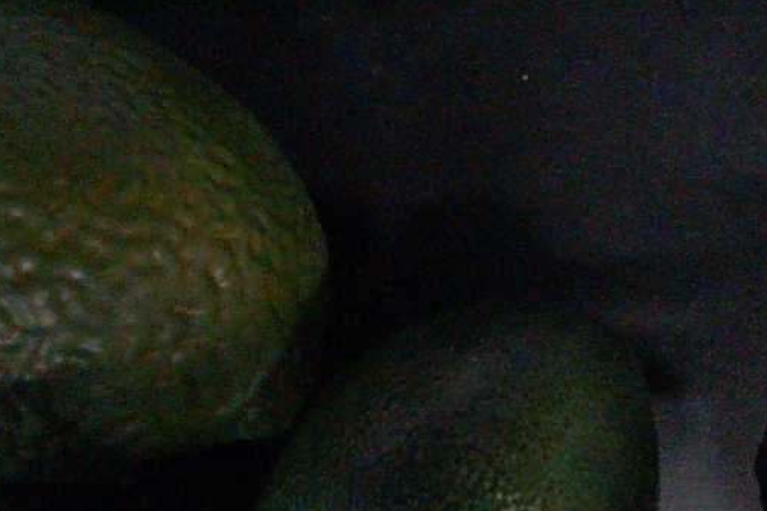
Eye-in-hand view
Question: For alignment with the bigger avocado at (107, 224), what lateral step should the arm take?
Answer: Left by 4 centimeters.

